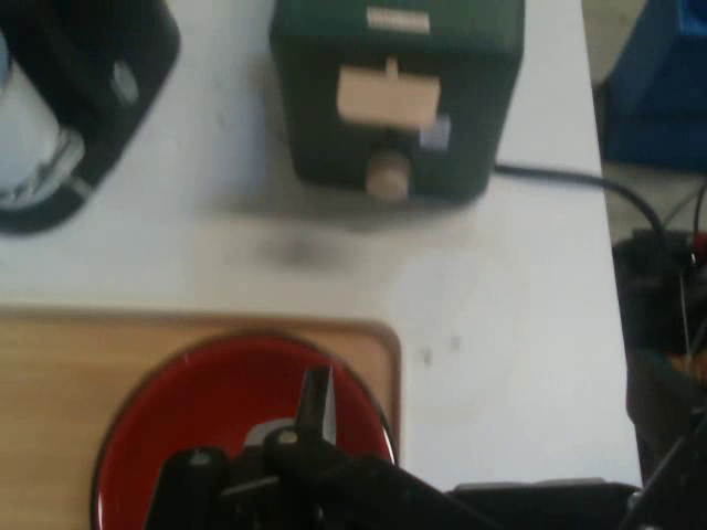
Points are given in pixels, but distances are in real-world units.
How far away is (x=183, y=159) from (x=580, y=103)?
0.293 metres

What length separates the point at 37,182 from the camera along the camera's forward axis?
0.451 meters

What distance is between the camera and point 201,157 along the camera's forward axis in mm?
483

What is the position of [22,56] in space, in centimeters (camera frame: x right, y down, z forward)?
(-19.9, -12.5, 40.4)

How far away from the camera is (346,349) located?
1.391ft

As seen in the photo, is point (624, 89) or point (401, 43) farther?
point (624, 89)

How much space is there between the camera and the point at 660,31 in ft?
2.940

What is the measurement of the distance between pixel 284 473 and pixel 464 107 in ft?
0.933

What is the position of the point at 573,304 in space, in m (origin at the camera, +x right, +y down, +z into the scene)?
(0.143, 0.026, 0.438)

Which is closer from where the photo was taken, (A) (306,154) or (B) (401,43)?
(B) (401,43)

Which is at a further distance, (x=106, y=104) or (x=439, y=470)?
(x=106, y=104)

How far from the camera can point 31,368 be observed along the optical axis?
0.422 m

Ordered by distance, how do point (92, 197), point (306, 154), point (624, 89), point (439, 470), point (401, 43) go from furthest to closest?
1. point (624, 89)
2. point (92, 197)
3. point (306, 154)
4. point (439, 470)
5. point (401, 43)

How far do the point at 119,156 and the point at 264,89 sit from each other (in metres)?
0.116

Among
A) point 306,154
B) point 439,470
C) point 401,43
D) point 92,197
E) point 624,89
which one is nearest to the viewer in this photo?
point 401,43

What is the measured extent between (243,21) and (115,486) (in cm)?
35.2

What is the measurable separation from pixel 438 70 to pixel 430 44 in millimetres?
16

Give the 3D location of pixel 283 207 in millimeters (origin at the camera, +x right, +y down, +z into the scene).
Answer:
(-50, -40, 467)

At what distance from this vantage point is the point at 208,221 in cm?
46.4

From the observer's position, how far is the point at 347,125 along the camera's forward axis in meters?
0.394

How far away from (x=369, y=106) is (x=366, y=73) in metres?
0.021

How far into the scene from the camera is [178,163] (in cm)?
48.1

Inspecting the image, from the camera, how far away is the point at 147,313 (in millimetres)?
436
